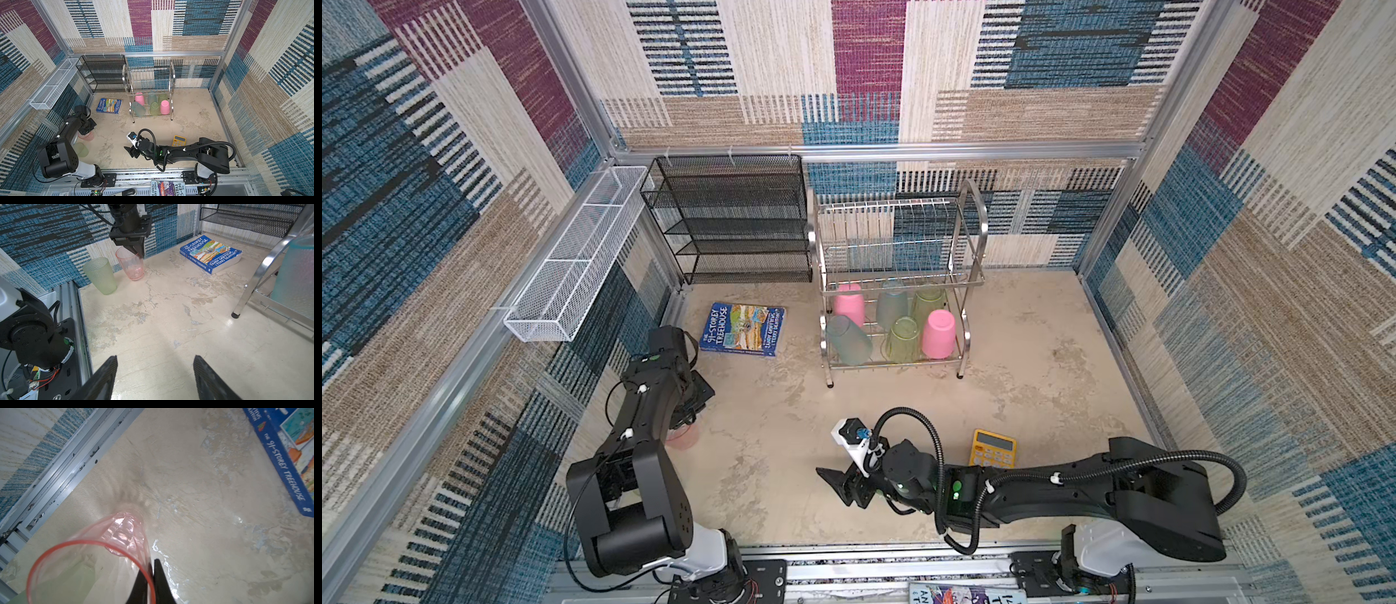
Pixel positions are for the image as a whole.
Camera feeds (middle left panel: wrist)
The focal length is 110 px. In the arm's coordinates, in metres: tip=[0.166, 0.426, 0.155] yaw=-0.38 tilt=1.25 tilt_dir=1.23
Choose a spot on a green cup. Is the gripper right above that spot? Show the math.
Green cup: pixel (100, 275)
Spot straight below the gripper: (164, 391)
Offset right in the picture ≈ -0.165 m
Offset up in the picture ≈ 0.245 m
Picture right, in the arm's axes = (cos(yaw), sin(yaw)) = (cos(-0.38), sin(-0.38)) = (0.929, -0.371)
Picture up, in the arm's axes = (-sin(yaw), cos(yaw)) = (0.371, 0.929)
Move = offset right * picture right + offset up * picture up = -0.165 * (0.929, -0.371) + 0.245 * (0.371, 0.929) = (-0.062, 0.289) m
Goal = tip + move = (0.166, 0.426) + (-0.062, 0.289) = (0.104, 0.715) m
Length of the move = sqrt((-0.062)^2 + 0.289^2) = 0.296 m
Lined up (within 0.02 m)? 0.296 >= 0.02, so no
